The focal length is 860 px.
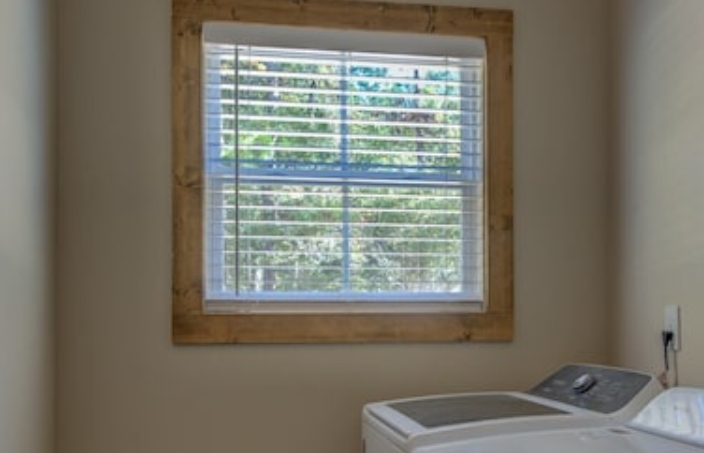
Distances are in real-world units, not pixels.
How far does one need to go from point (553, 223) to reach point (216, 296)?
106cm

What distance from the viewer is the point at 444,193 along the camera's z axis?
2.69 meters

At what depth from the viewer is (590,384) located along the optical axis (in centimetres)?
222

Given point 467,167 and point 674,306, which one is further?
point 467,167

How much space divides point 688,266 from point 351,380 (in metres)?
1.03

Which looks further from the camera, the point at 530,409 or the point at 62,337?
the point at 62,337

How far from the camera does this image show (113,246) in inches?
99.3

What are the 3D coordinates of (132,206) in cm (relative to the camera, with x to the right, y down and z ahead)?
(-62, -5, 254)

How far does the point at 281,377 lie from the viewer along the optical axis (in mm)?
2547

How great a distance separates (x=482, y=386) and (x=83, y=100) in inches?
56.6

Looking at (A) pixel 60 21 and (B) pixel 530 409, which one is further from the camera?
(A) pixel 60 21

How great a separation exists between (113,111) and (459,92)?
103cm

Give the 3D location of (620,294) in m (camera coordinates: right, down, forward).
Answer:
(0.83, 0.21, 2.57)

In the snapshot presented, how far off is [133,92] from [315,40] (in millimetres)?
551

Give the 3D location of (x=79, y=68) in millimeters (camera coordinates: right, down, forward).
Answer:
(-766, -446, 2552)

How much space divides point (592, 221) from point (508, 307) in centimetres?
40

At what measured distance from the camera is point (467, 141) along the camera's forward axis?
270 cm

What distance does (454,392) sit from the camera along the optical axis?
2.59 m

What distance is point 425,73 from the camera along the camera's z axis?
2.70m

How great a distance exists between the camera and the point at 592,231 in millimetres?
2682

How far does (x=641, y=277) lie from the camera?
7.94 ft
